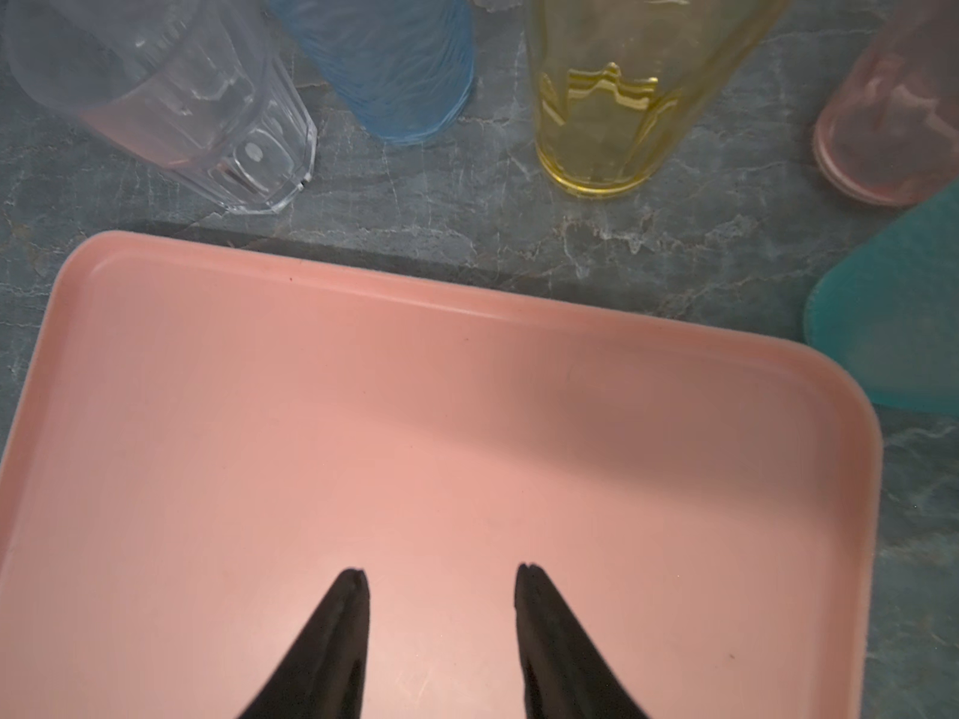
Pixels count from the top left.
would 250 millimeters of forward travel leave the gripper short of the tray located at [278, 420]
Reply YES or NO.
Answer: NO.
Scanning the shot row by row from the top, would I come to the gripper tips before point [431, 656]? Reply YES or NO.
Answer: YES.
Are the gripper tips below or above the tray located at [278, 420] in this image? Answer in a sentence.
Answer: In the image, the gripper tips are below the tray located at [278, 420].
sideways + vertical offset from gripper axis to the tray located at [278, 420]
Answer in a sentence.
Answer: You'd move 77 millimeters to the left and 28 millimeters down.
